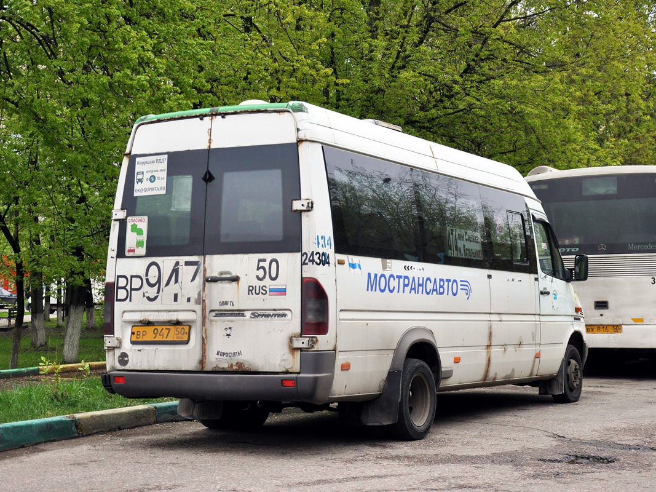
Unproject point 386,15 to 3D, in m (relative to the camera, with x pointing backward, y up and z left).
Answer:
(-20.51, 5.39, -1.37)

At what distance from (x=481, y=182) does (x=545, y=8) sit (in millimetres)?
14943

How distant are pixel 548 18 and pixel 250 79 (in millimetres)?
9304

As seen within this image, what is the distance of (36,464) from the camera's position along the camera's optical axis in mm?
6632

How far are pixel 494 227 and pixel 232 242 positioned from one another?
11.7 feet

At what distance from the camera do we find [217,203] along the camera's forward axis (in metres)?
7.15

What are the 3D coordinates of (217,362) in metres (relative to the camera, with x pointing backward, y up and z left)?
(-6.95, -0.93, 0.87)

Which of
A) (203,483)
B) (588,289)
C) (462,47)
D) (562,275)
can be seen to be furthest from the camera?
(462,47)

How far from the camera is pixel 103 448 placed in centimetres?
742

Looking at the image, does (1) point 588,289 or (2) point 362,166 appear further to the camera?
(1) point 588,289

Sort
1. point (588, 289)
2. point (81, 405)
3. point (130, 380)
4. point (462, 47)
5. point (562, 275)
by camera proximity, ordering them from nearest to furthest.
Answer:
1. point (130, 380)
2. point (81, 405)
3. point (562, 275)
4. point (588, 289)
5. point (462, 47)

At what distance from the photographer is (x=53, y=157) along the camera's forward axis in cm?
1524

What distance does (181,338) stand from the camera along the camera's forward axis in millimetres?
7116

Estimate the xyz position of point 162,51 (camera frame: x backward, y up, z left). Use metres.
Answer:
(-15.21, 3.37, 2.88)

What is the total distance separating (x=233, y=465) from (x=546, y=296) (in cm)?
533

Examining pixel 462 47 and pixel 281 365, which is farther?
pixel 462 47

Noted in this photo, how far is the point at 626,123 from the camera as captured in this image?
92.3 ft

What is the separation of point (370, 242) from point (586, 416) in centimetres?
388

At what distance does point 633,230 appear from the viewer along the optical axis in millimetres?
14154

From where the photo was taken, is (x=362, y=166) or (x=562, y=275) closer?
(x=362, y=166)

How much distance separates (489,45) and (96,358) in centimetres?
1164

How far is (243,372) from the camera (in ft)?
22.6

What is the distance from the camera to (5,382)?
43.7 ft
